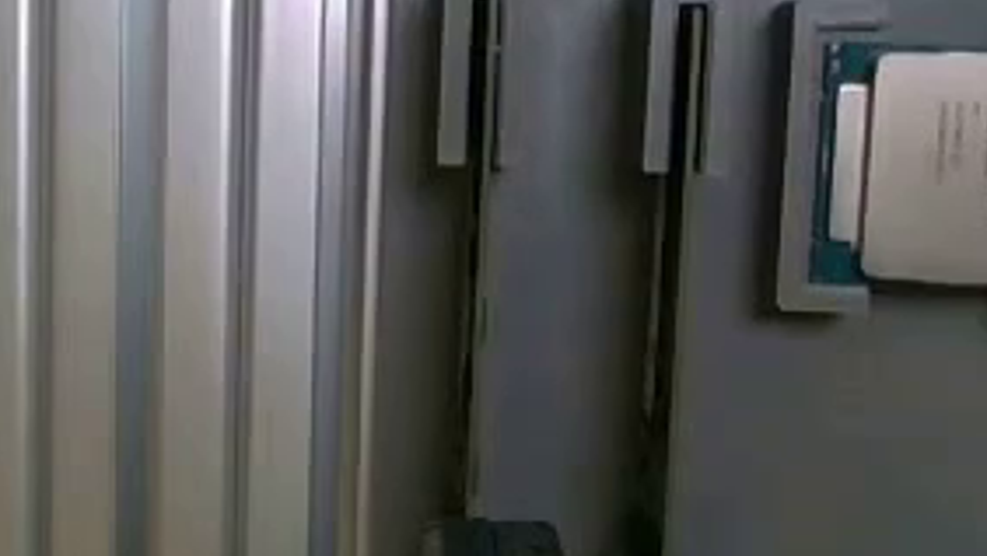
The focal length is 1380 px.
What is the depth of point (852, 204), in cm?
25.3
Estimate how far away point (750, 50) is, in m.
0.26
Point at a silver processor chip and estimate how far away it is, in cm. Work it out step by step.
Pixel: (967, 169)
Endpoints: (964, 285), (972, 54)
Size in pixels = √((972 - 964)² + (285 - 54)²) = 231 px
Real size ≈ 4.2 cm
Depth = focal length · real size / size in pixels = 1380 · 4.2 / 231 = 25.1 cm
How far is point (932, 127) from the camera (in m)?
0.25
